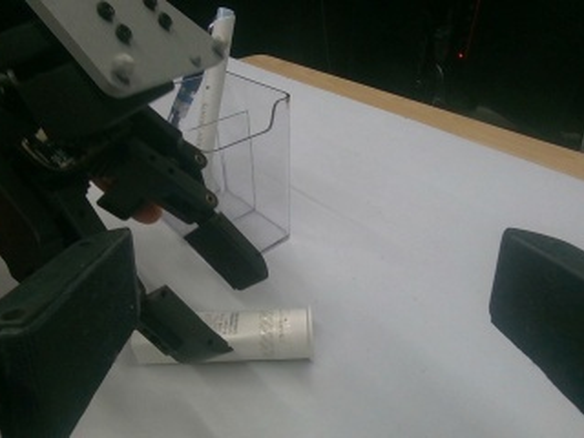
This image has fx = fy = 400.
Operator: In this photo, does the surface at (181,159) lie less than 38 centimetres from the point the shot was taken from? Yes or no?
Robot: Yes
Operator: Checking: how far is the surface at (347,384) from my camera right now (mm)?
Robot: Close to 193 millimetres.
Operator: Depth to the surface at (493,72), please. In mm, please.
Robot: I'd estimate 1795 millimetres.
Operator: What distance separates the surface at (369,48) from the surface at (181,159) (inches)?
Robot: Looks like 61.6 inches.
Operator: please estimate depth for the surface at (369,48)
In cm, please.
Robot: Looks like 157.3 centimetres.
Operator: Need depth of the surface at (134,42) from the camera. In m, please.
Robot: About 0.114 metres from the camera.
